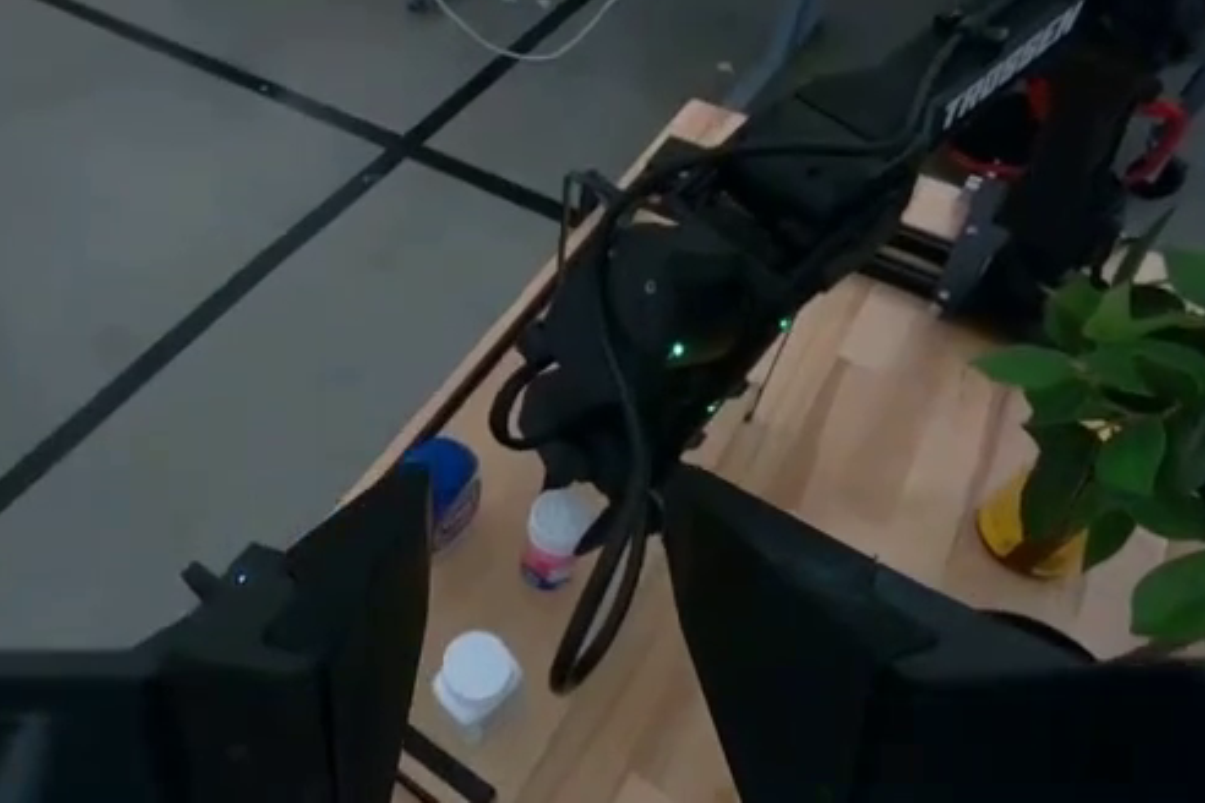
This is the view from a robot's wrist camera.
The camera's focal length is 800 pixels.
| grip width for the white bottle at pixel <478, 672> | 4 cm. |
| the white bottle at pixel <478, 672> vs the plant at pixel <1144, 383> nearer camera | The plant. |
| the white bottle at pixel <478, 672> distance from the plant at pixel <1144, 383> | 33 cm. |
